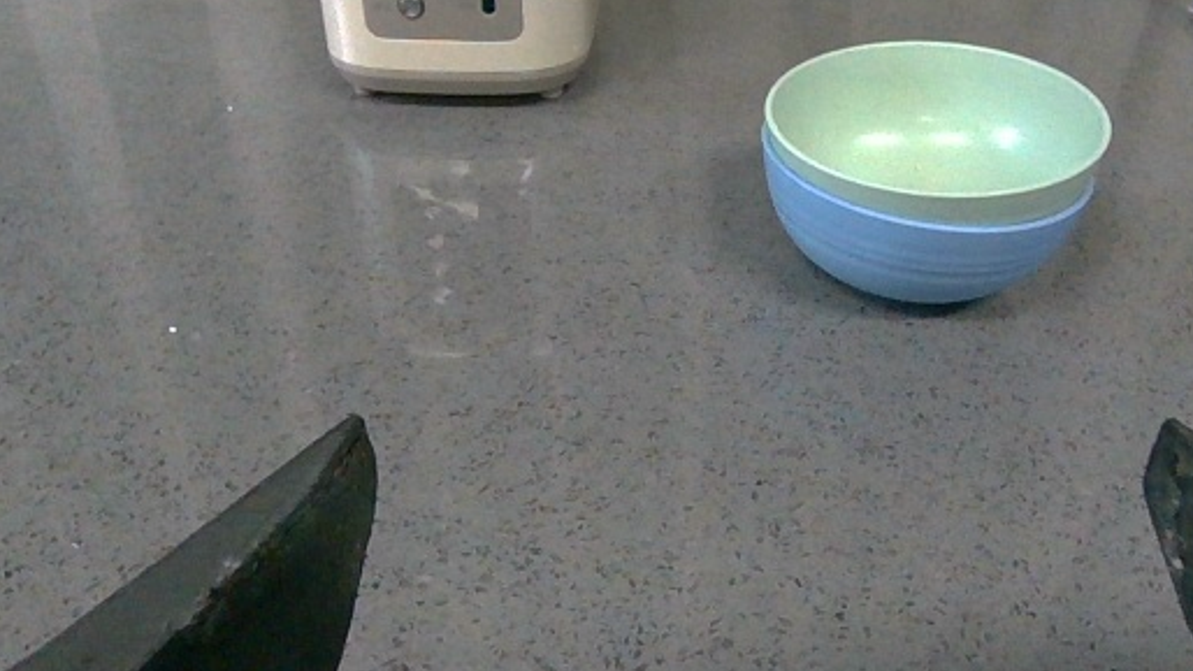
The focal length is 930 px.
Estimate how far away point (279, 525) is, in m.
0.079
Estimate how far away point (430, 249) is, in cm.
40.2
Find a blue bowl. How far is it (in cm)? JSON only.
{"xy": [880, 254], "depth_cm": 35.3}
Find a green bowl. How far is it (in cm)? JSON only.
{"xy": [948, 133], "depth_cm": 44.1}
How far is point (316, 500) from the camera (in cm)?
8.4
